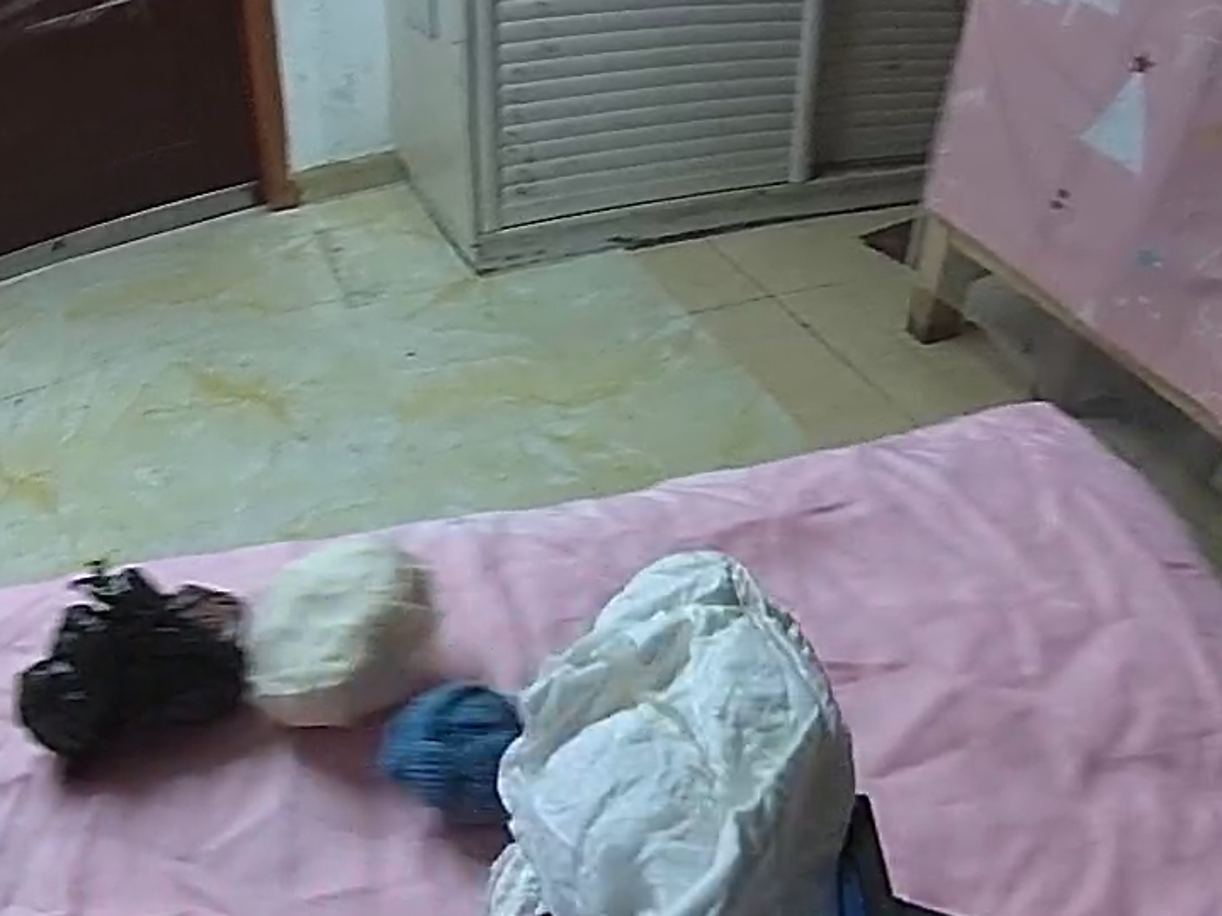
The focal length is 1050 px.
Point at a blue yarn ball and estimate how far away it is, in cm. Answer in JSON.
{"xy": [447, 745], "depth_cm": 24.6}
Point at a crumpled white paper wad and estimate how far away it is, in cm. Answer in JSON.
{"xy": [704, 801], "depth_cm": 9.7}
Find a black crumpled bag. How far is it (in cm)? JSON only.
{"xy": [133, 675], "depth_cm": 24.7}
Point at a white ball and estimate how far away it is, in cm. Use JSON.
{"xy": [347, 634], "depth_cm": 25.9}
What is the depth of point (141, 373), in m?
1.702
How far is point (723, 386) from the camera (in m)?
1.760
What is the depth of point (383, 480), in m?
1.522
